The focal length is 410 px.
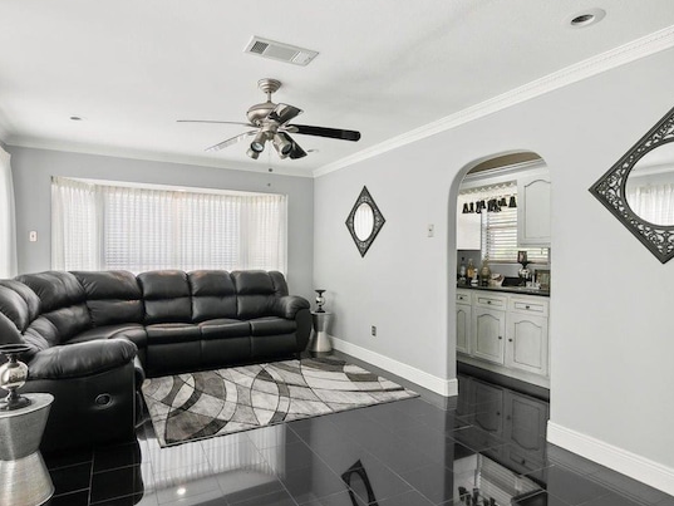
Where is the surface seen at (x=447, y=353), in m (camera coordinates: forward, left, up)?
(3.98, -1.05, -0.97)

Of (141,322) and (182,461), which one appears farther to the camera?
(141,322)

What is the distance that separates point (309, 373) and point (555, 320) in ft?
8.19

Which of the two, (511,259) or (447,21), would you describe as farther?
(511,259)

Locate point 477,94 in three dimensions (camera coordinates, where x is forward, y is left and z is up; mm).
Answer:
(3378, -1124, 1268)

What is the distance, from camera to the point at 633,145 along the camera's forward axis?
8.57ft

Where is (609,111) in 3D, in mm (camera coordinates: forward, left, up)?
(2736, -1743, 908)

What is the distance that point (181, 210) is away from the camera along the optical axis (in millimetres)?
5697

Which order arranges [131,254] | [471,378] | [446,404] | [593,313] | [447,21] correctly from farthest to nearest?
[131,254] > [471,378] > [446,404] > [593,313] > [447,21]

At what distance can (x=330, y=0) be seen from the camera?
2.10m

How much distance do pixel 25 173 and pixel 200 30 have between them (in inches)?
144

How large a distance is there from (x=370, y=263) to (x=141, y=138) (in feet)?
10.0

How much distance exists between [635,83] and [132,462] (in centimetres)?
392

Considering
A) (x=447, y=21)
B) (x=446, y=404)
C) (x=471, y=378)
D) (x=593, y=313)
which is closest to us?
(x=447, y=21)

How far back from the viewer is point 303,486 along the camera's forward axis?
7.71 ft

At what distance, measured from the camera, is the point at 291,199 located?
6.33 metres

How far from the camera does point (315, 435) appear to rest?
3002 mm

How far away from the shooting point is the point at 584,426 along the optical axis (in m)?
2.84

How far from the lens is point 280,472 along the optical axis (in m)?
2.49

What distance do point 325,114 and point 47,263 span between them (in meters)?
3.72

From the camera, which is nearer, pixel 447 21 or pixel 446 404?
pixel 447 21

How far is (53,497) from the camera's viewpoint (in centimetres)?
214

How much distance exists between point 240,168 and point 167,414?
12.0ft
